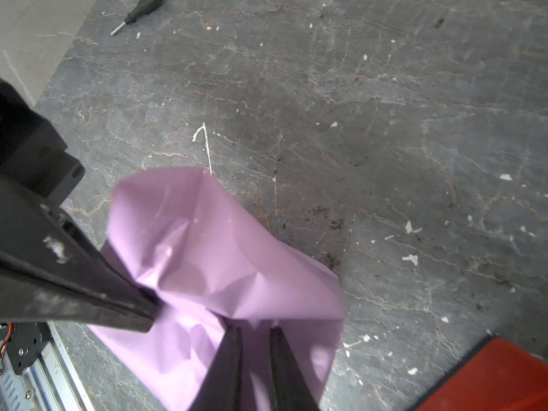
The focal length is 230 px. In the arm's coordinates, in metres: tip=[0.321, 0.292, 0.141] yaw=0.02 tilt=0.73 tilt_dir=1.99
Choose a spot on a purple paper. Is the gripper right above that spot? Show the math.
Purple paper: at (259, 298)
Where the gripper would land: (253, 337)
Error right in the image: about 0.004 m
Error up in the image: about 0.016 m
Image right, in the arm's axes = (cos(yaw), sin(yaw)) = (cos(0.02), sin(0.02)) = (1.000, 0.020)
Image up, in the arm's axes = (-sin(yaw), cos(yaw)) = (-0.020, 1.000)
Move = error right * image right + error up * image up = 0.004 * (1.000, 0.020) + 0.016 * (-0.020, 1.000) = (0.004, 0.016) m
New position = tip + move = (0.321, 0.292) + (0.004, 0.016) = (0.325, 0.308) m
Length of the move = sqrt(0.004^2 + 0.016^2) = 0.016 m
Lined up (within 0.02 m)? 0.016 < 0.02, so yes
